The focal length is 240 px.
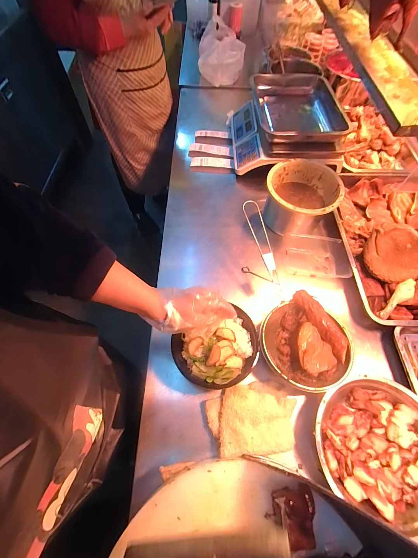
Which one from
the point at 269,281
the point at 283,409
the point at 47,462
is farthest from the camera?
the point at 269,281

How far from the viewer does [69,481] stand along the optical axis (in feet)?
0.73

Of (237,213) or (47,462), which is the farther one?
(237,213)

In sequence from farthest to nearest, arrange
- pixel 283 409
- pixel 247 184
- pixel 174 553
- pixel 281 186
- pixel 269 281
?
pixel 247 184, pixel 281 186, pixel 269 281, pixel 283 409, pixel 174 553

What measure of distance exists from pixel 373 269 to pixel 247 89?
1047 mm

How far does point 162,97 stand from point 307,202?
2.866ft

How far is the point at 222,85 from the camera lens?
1.14 meters

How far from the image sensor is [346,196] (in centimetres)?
75.5

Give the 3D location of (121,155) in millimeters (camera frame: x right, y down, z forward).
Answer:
(-432, -612, 1198)

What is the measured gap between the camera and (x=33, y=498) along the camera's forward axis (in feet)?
0.59

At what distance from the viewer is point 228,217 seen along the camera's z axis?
74.2 cm

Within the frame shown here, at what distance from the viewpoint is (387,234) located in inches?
24.00

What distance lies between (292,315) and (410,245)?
1.154 ft

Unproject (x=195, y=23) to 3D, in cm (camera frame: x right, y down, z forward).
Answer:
(-7.6, -145.6, 138.2)

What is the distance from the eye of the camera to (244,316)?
0.52 m

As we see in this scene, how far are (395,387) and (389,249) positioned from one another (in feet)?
1.10

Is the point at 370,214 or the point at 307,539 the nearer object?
the point at 307,539

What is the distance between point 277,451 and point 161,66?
136.8 centimetres

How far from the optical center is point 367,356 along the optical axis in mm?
548

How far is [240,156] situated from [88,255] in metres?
0.69

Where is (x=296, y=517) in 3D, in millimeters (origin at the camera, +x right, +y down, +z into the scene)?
(125, 340, 346)

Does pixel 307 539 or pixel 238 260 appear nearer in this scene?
pixel 307 539

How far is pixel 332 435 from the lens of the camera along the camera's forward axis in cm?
43.0
